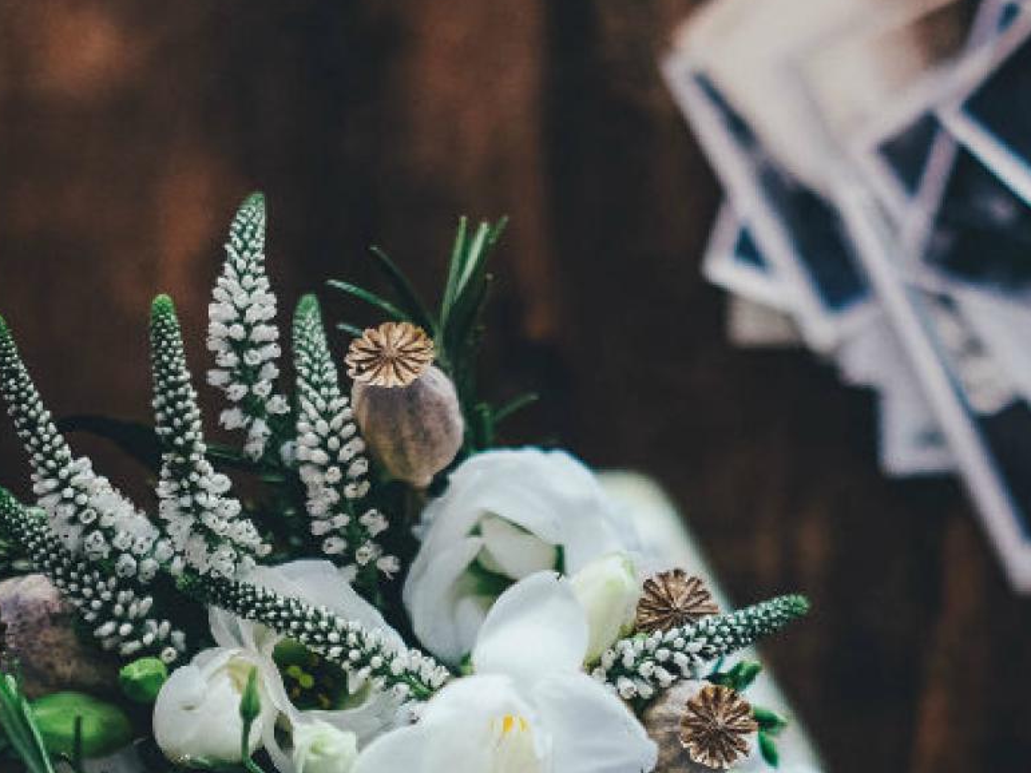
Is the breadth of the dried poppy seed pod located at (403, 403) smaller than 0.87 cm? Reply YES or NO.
NO
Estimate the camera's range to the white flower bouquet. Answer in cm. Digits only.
39
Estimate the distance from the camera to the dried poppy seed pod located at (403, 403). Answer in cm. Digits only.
42
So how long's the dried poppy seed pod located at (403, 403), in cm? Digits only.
3
